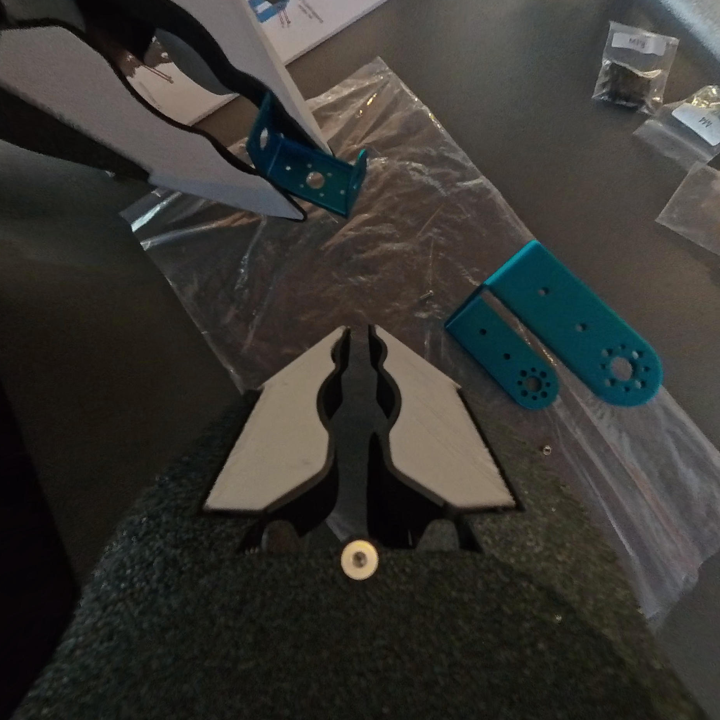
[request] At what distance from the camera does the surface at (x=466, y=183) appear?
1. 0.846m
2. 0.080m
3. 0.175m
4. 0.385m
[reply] 3
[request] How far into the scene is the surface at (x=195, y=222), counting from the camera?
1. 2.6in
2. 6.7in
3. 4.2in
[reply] 2
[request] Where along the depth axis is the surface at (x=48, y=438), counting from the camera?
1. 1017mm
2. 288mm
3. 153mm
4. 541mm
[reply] 3
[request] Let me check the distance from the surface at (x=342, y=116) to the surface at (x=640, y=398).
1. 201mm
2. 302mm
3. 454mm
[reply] 1
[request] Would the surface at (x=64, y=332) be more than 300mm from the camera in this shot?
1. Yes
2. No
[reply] 2
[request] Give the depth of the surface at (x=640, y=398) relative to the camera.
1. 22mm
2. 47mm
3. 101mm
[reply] 3
